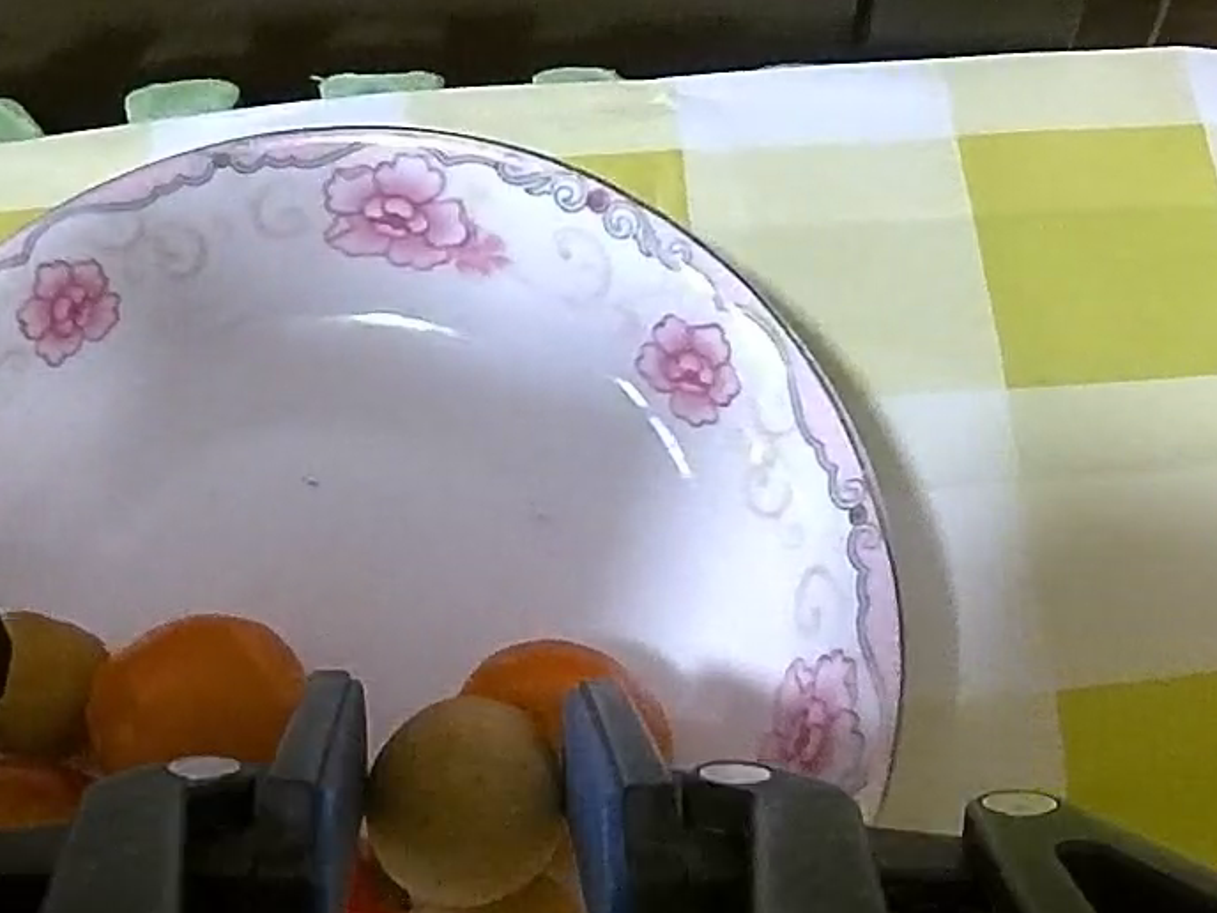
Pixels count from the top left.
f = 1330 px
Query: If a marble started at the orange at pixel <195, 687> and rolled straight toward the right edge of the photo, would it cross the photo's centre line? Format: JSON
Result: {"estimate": "yes"}
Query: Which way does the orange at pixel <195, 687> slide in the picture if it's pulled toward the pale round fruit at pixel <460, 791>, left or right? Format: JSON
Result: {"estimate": "right"}
